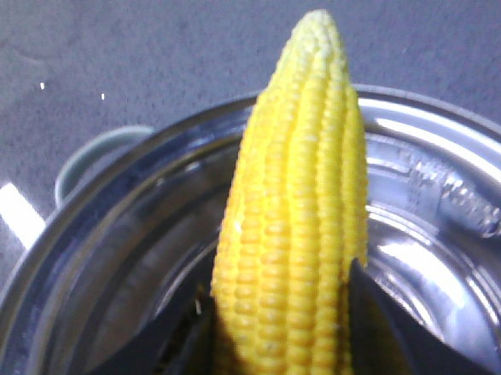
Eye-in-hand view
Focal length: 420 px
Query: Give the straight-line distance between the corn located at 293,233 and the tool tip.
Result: Roughly 2.7 centimetres.
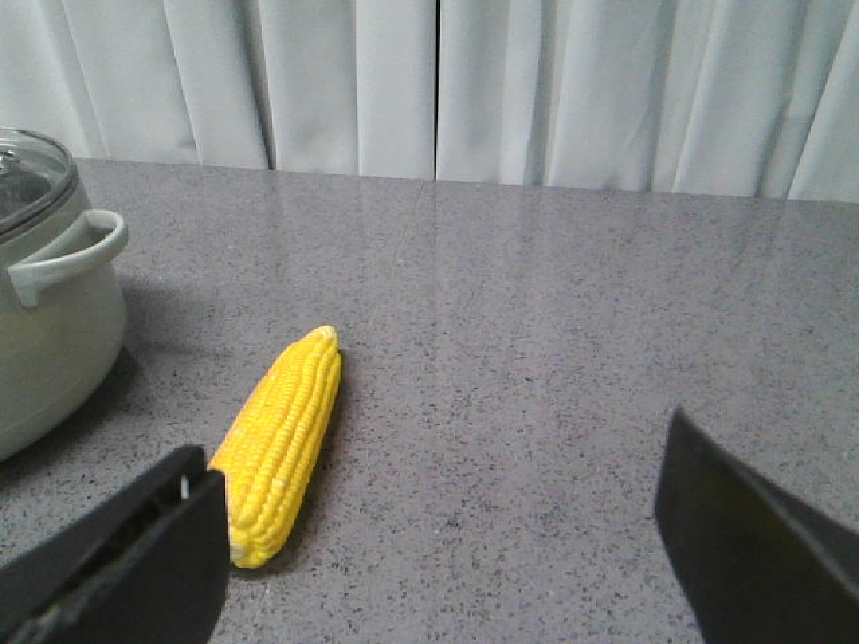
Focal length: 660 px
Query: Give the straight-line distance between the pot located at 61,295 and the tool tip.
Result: Roughly 32.4 centimetres.
